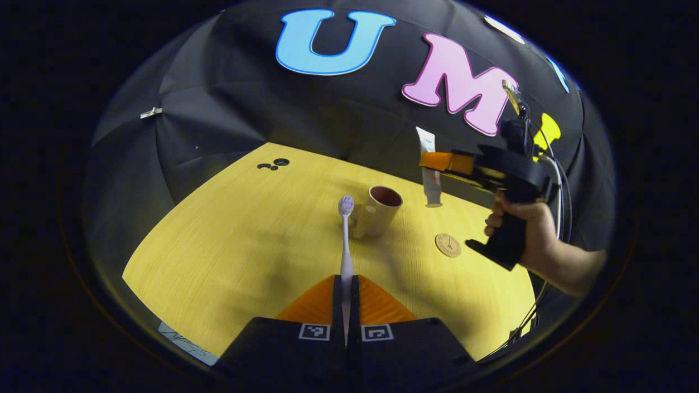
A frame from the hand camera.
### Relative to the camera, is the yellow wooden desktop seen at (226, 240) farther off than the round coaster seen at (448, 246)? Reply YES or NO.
NO

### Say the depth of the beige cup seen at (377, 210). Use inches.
13.4 in

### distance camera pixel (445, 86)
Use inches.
14.3 in

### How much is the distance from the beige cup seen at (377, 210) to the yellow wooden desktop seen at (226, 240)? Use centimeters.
30.3 cm

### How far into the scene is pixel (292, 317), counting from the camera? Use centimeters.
7.3 cm

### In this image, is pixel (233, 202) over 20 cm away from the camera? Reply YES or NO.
YES

